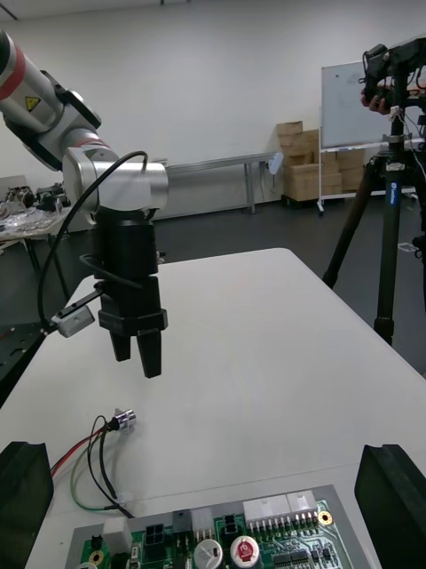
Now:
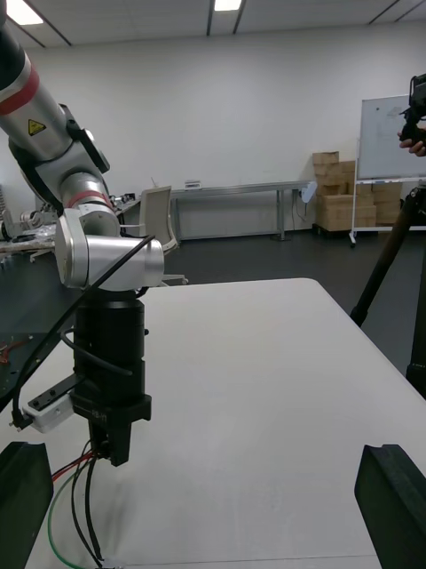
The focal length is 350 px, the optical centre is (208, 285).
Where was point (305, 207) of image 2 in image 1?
[273, 179]
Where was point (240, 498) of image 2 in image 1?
[238, 437]
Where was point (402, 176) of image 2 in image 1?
[364, 142]
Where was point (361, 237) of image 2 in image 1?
[328, 205]
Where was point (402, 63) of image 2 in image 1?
[358, 27]
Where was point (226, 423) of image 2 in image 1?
[220, 380]
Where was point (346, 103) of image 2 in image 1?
[306, 71]
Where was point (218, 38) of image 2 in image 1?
[173, 7]
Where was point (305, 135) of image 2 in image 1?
[268, 106]
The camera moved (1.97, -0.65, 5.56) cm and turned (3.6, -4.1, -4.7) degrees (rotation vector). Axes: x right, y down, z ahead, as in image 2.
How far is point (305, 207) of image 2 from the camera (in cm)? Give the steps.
Same point in image 1: (273, 179)
Lens distortion: small
With the camera's turn undone = (273, 179) rotated by (-3.6, 4.1, 4.7) degrees = (306, 208)
Parallax in x = 306 - 305 = 1 px, too small to triangulate
Depth by eye ~ 523.8 cm
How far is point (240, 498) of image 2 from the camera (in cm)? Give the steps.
Same point in image 1: (238, 437)
Lens distortion: small
With the camera's turn undone = (238, 437) rotated by (-3.6, 4.1, 4.7) degrees = (251, 468)
Parallax in y = 468 - 498 = -30 px
Pixels from centre = 468 - 285 = 183 px
Depth = (focal length * move down - pixels from centre * move ahead) / parallax = (350 * (-0.65) - 183 * 5.56) / (-30) = (-227.5 - 1017.48) / (-30) = -1244.98 / (-30) = 41.5 cm
